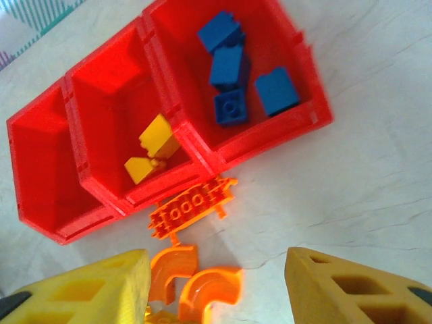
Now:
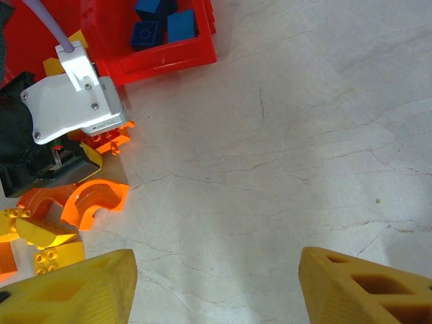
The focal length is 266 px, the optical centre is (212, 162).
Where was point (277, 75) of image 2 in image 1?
[405, 99]
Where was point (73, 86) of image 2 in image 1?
moved
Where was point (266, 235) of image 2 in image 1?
out of view
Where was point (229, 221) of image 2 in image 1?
hidden
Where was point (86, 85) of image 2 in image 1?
moved
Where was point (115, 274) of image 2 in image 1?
on the gripper
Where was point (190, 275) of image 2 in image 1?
out of view
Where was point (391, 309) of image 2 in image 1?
on the gripper
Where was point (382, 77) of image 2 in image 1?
out of view
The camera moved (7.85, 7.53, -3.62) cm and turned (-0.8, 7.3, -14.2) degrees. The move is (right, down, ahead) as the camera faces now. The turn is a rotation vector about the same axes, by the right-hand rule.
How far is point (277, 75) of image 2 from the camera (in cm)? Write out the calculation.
Same point in image 1: (405, 99)
Lens distortion: small
Without the rotation = (405, 99) rotated by (0.8, -7.3, 14.2) degrees = (367, 142)
Disparity in x = 367 - 277 = 90 px
Pixels from centre = 367 - 212 = 155 px
Depth = (focal length * move right - pixels from centre * move ahead) / disparity = (266 * 7.85 - 155 * (-3.62)) / 90 = (2088.1 - (-561.1)) / 90 = 2649.2 / 90 = 29.4 cm
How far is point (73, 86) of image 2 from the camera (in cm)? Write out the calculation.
Same point in image 1: it moved, so can't triangulate
Estimated depth: about 22.4 cm
